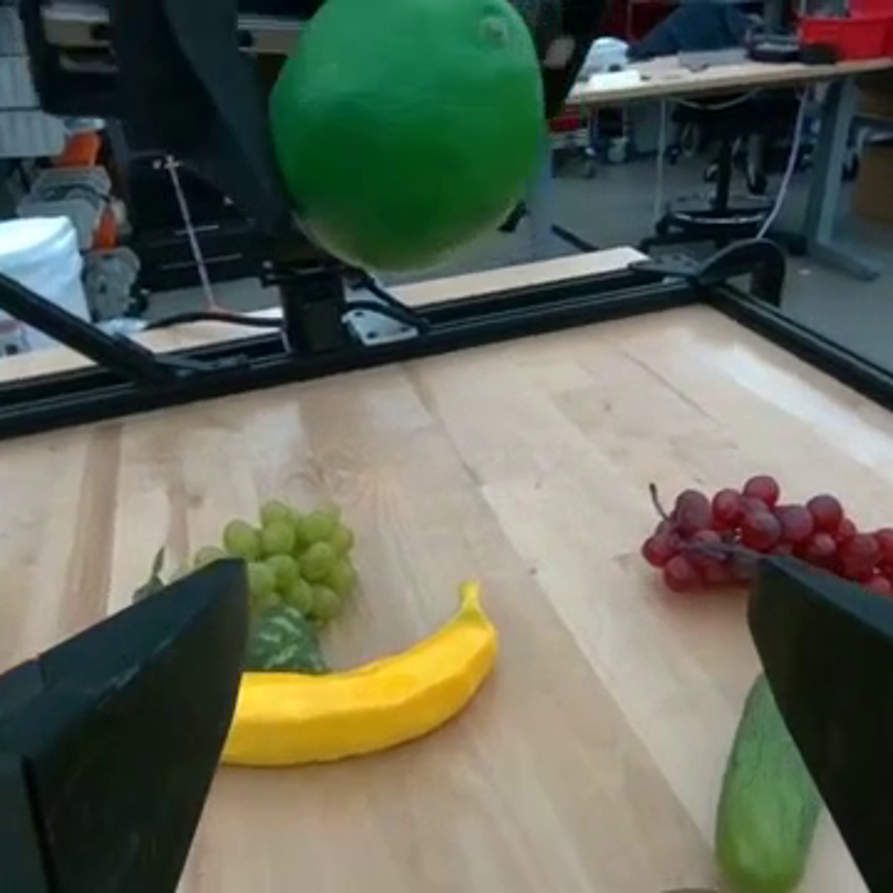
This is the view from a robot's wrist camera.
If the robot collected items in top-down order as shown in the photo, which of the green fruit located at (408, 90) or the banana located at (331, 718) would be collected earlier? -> the green fruit
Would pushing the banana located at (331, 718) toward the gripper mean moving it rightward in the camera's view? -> yes
